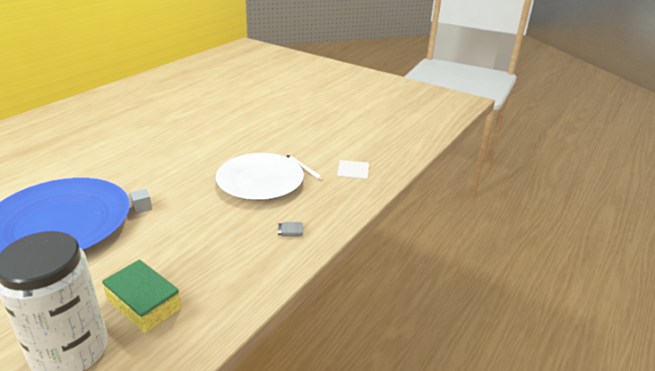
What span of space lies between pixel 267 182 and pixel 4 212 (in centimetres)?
42.0

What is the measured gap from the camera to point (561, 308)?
1.736 meters

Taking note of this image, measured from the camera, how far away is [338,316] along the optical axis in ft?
5.443

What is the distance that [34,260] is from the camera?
0.495m

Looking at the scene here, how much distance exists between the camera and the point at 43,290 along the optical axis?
19.05 inches

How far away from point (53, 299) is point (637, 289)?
1932 mm

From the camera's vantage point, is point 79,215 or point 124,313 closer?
point 124,313

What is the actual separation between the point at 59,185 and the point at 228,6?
891 millimetres

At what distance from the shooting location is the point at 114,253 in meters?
0.728

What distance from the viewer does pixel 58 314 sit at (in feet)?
1.647

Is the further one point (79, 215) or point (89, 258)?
point (79, 215)

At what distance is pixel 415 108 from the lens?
1.200m

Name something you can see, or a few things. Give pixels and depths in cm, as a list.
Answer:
- plate (55, 211): 80.0 cm
- sponge (142, 295): 61.6 cm
- cube (141, 201): 80.2 cm

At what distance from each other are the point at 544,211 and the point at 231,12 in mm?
1543

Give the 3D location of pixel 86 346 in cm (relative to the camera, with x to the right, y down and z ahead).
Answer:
(-26.3, 17.6, 54.5)

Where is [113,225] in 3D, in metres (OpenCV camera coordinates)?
(-0.325, 0.060, 0.755)

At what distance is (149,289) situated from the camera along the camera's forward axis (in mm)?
625

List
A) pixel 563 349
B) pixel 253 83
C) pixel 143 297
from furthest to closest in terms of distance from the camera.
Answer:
pixel 563 349 → pixel 253 83 → pixel 143 297
